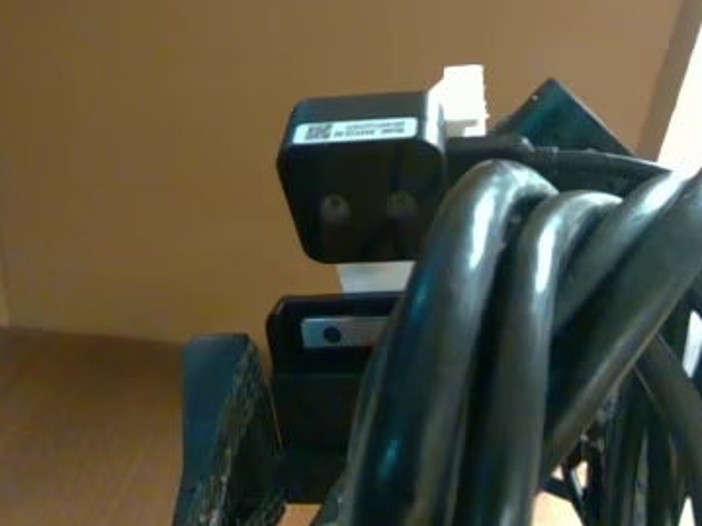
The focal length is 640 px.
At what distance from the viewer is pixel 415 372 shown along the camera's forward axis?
6.2 cm

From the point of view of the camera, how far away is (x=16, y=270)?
910mm

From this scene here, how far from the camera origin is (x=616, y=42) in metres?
0.752

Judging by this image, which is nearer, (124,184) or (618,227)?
(618,227)

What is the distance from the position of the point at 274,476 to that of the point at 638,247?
0.159 metres

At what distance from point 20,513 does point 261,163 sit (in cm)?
46.2

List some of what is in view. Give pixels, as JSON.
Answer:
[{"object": "cords", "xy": [536, 411]}]

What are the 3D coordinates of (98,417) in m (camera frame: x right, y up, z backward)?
(-0.292, -0.181, -0.770)

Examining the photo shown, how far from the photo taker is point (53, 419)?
761 mm

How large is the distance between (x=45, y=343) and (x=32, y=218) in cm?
17.0

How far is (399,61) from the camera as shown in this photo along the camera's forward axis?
0.774 m

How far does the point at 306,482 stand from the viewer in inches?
8.41

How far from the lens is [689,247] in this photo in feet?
0.261

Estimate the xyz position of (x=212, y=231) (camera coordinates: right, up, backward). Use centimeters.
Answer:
(-18.1, 4.1, -87.0)

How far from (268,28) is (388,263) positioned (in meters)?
0.646

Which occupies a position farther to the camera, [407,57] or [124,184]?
[124,184]

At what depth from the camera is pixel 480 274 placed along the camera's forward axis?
0.069m

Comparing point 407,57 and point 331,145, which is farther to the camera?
point 407,57
